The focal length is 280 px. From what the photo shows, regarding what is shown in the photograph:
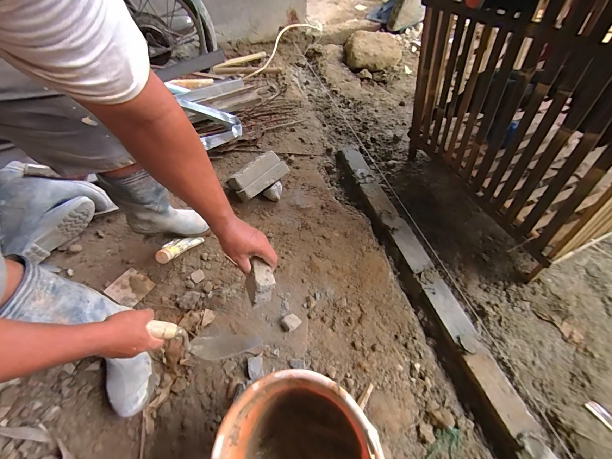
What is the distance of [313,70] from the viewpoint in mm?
1639

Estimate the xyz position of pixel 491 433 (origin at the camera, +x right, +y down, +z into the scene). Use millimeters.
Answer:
(445, 491, 667)

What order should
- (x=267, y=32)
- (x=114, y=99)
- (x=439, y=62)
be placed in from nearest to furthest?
(x=114, y=99) → (x=439, y=62) → (x=267, y=32)

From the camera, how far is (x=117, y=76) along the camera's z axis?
0.264m

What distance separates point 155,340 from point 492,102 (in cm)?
116.7

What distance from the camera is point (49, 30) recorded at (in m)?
0.199

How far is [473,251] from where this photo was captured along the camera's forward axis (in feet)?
3.071

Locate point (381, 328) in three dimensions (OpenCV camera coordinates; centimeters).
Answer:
(21.4, 28.1, 78.5)

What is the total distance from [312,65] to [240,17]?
1.501 feet

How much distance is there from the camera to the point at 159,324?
53.5cm

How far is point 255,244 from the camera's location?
53.3 centimetres

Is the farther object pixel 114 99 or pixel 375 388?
pixel 375 388

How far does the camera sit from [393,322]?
0.794m

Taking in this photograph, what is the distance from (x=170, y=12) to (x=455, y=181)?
1347mm

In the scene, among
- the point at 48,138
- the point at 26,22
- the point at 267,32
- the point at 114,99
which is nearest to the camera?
the point at 26,22

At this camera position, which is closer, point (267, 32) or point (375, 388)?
point (375, 388)

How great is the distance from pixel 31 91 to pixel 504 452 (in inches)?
44.96

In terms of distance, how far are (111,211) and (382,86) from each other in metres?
1.421

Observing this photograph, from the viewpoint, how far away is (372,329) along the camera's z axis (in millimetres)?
784

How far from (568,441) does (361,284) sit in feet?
1.951

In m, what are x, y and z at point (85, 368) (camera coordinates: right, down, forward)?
(-0.568, 0.357, 0.713)

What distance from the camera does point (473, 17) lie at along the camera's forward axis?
69.7 centimetres

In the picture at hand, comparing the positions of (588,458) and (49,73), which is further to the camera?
(588,458)
